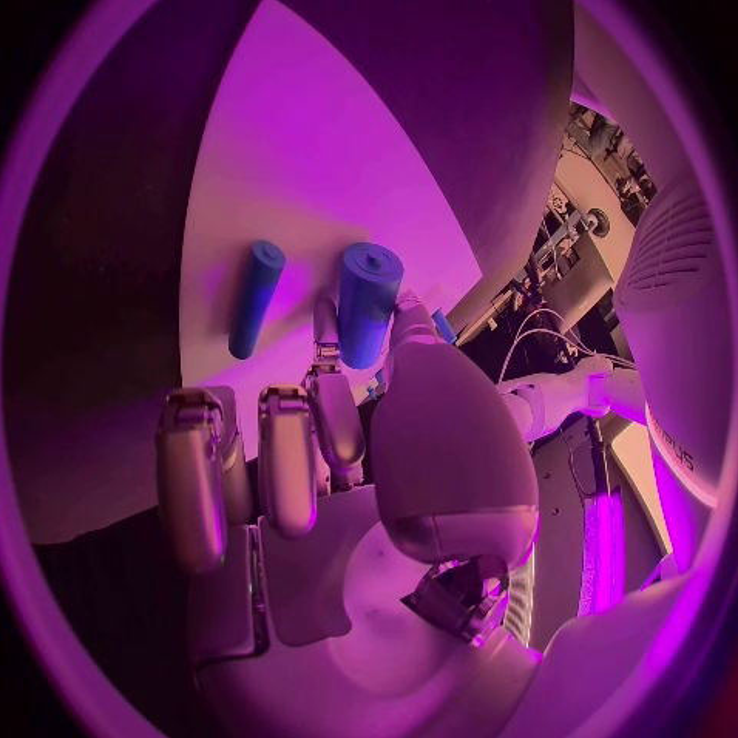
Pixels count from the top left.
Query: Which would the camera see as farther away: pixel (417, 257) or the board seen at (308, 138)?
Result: pixel (417, 257)
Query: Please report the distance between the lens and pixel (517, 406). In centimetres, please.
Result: 34.1cm
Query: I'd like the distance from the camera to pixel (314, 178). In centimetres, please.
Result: 6.6cm
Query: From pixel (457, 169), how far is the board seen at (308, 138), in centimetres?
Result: 9.9cm
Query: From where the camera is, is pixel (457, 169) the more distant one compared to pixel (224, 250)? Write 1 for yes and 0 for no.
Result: 1
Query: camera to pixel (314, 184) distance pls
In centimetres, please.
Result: 6.8cm
